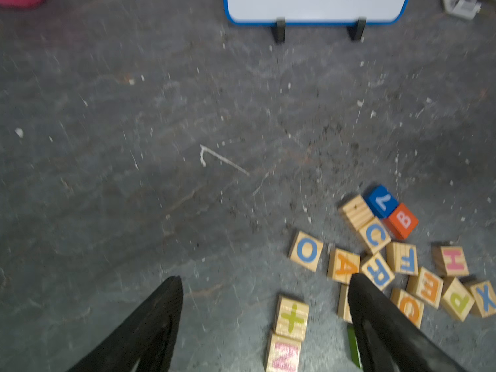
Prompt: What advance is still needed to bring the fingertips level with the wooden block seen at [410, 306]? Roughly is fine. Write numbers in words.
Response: eighty-eight millimetres

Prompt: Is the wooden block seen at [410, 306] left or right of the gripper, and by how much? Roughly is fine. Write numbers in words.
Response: one hundred fifty-nine millimetres to the right

